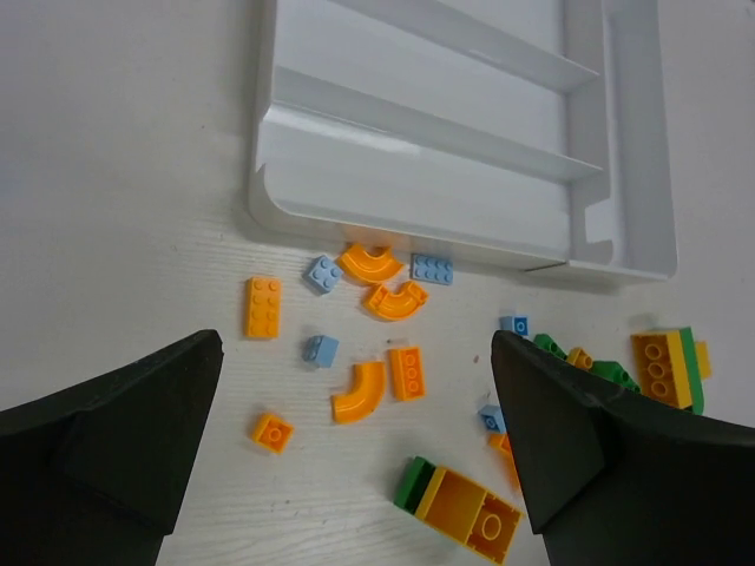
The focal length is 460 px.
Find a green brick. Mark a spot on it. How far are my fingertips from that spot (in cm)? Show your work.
Where the fingertips would meet: at (361, 339), depth ≈ 14.9 cm
Green brick: at (418, 474), depth ≈ 27.2 cm
Forward = object depth − fingertip depth = 27.2 − 14.9 = 12.3 cm
Right of the fingertips ≈ 2.9 cm
Down from the fingertips ≈ 9.3 cm
Distance = √(forward² + right² + down²) = √(12.3² + 2.9² + 9.3²) = 15.7 cm
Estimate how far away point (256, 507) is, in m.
0.238
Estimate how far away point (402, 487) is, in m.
0.276
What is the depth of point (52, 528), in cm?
7.2
